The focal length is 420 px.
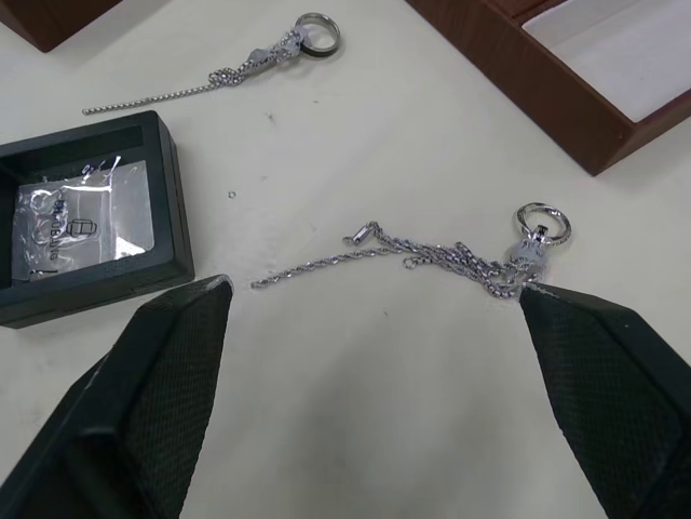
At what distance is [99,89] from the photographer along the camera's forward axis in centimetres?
19.4

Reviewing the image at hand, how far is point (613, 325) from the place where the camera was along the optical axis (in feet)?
0.234

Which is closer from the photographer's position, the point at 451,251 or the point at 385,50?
the point at 451,251

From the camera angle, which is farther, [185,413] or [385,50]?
[385,50]

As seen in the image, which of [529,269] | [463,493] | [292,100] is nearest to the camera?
[463,493]

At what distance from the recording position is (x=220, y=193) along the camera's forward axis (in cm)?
16.9

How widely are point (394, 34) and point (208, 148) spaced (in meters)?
0.105

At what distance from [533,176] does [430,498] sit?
12.4 cm

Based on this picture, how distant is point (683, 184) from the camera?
16.5cm

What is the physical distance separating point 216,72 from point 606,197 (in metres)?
0.176

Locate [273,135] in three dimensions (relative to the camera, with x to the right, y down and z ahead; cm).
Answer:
(-3.0, -5.2, 17.9)

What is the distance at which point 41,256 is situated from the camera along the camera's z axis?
0.506 feet

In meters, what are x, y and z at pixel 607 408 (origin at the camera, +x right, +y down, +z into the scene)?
(0.045, 0.025, 0.071)

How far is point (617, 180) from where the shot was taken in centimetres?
16.6

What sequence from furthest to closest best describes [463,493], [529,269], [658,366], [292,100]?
[292,100], [529,269], [463,493], [658,366]

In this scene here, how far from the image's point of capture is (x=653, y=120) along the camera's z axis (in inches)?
5.61

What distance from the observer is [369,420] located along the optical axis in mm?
133

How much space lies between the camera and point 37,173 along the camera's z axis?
6.52 inches

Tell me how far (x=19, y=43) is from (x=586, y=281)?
11.04 inches

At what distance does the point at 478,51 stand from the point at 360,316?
13.0cm

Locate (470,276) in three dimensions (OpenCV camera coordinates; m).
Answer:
(0.046, 0.007, 0.151)

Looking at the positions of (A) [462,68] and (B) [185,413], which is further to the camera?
(A) [462,68]
